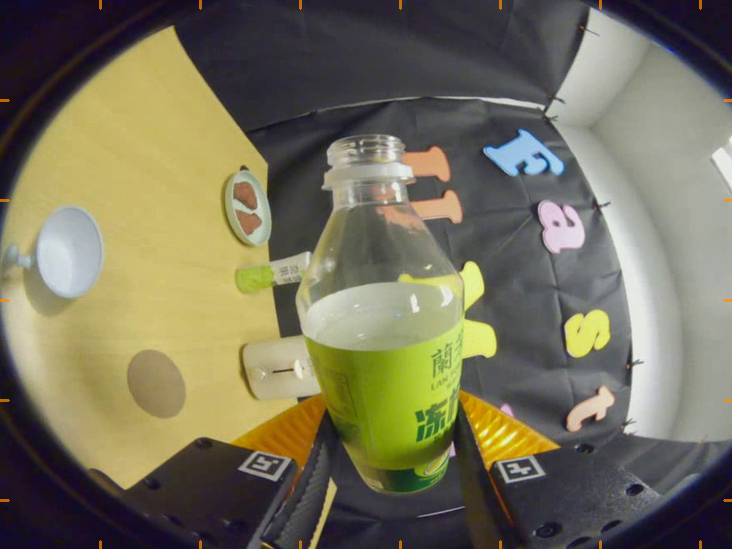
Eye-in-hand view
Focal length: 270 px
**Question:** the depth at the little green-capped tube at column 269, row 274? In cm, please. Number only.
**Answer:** 54.9

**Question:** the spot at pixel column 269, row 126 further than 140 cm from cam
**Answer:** no

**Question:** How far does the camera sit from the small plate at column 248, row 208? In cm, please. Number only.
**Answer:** 63.6

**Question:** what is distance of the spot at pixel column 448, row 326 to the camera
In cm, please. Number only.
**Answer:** 8.5

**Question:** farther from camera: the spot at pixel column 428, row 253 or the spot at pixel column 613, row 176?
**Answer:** spot at pixel column 613, row 176

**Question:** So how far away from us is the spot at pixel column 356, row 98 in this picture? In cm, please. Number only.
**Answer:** 83.3

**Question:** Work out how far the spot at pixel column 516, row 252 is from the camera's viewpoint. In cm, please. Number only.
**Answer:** 79.8

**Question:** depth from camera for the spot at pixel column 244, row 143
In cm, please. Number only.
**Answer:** 66.1

